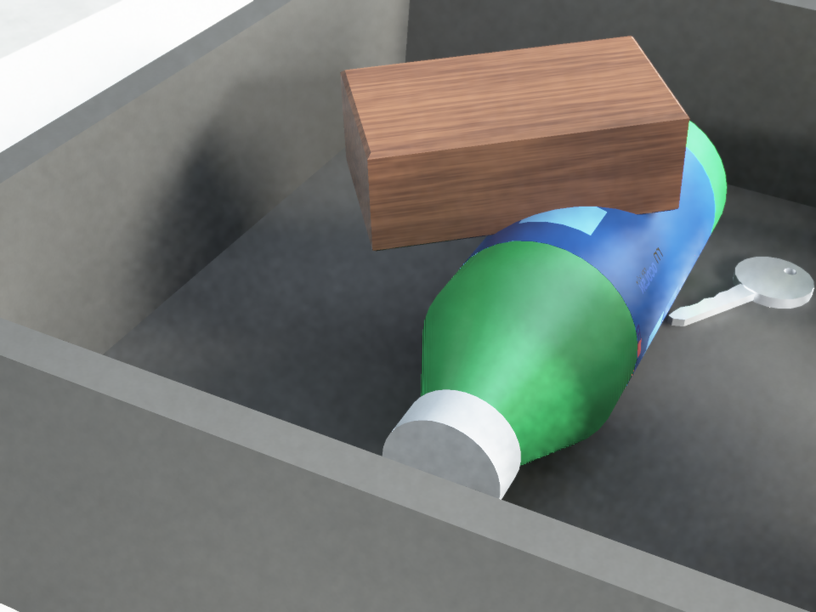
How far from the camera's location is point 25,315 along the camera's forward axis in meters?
0.34

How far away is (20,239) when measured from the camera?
0.33 meters

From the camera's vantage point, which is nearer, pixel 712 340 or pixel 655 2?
pixel 712 340

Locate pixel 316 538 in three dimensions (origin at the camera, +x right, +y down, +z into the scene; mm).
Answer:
(-17, 43, 245)

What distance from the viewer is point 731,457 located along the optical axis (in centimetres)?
36.1

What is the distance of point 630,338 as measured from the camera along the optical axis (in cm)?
33.9

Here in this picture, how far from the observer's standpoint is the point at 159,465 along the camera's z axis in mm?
255

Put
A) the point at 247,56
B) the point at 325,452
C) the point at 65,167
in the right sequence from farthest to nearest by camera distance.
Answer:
the point at 247,56 → the point at 65,167 → the point at 325,452

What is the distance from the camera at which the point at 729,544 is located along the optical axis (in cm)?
33.3

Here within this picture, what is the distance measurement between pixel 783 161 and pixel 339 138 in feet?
0.53

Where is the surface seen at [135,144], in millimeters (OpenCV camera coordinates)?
(-75, -45, 363)

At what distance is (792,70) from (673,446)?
0.17 meters

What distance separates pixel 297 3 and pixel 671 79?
0.14 metres

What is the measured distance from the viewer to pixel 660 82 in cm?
36.0

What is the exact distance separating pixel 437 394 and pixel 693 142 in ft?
0.48

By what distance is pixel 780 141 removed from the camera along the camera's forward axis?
1.560 ft

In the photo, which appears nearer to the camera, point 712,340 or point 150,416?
point 150,416
